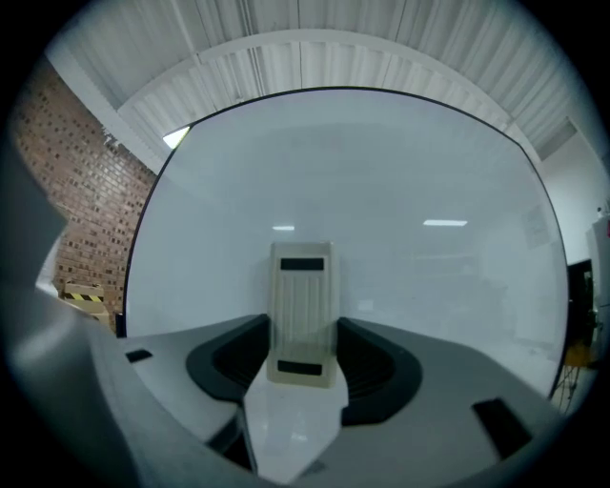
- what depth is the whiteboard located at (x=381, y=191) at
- 6.8 in
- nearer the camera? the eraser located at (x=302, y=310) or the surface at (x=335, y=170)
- the eraser located at (x=302, y=310)
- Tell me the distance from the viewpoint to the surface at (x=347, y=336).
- 3.0 in
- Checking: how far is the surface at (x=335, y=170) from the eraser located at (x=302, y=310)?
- 7.4 in
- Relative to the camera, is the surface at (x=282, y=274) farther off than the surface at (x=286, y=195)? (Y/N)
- N
